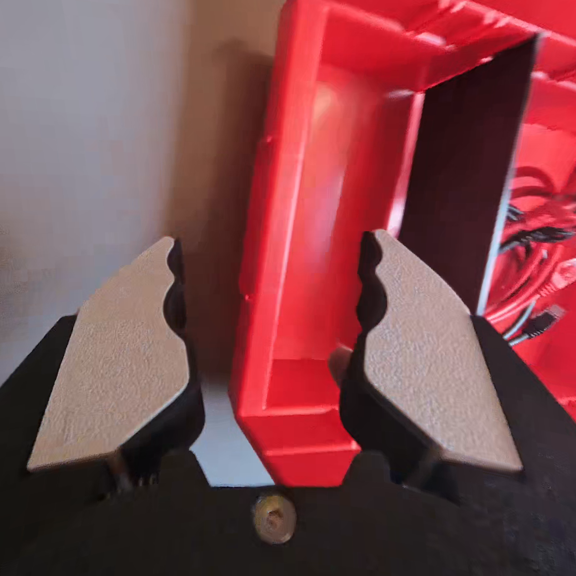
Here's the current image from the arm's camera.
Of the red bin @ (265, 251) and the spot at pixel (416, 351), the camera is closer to the spot at pixel (416, 351).
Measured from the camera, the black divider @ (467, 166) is 18.9 centimetres away.
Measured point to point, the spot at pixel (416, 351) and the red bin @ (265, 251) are 10.1 centimetres apart.
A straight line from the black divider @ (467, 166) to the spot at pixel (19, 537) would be 21.3 centimetres long.
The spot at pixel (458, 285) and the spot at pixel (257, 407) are 12.1 centimetres apart.
